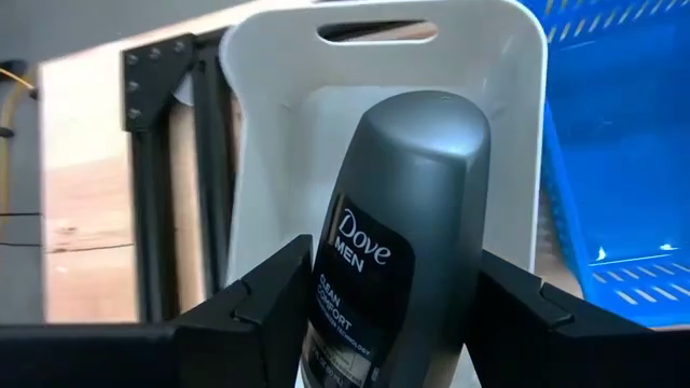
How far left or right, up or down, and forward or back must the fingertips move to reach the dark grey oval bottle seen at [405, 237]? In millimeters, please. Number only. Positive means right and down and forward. (1, -25, -36)
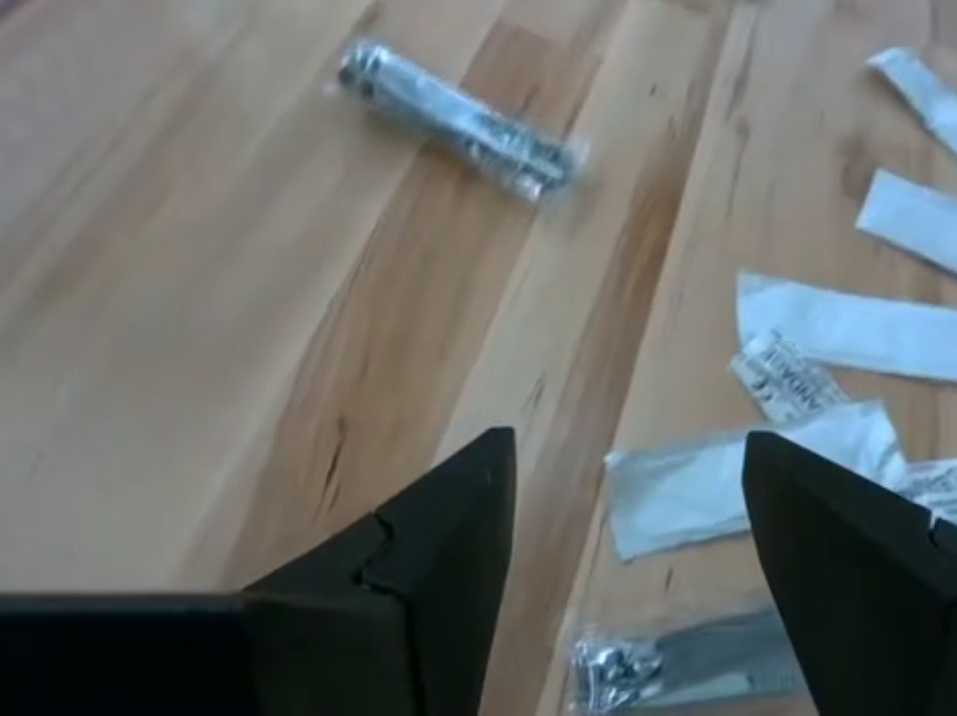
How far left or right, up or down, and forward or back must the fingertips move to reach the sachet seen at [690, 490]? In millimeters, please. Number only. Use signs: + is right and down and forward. (22, 40, 59)
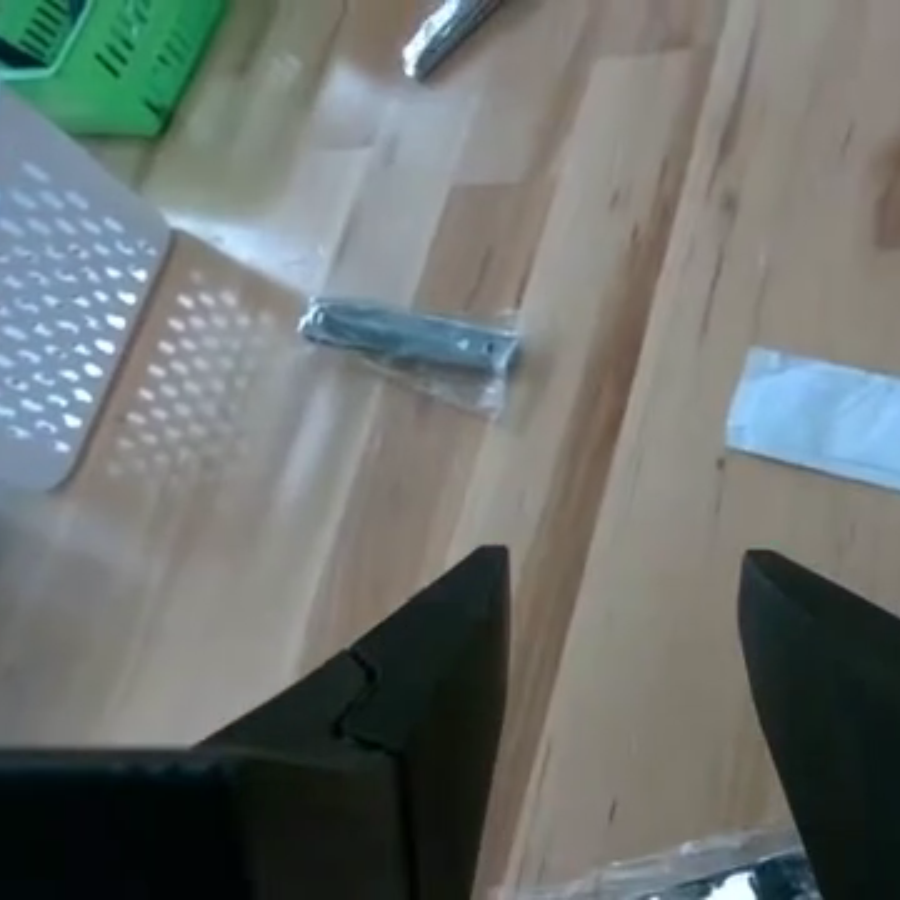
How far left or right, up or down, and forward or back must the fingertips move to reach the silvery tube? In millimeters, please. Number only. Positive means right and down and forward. (-57, -2, 160)
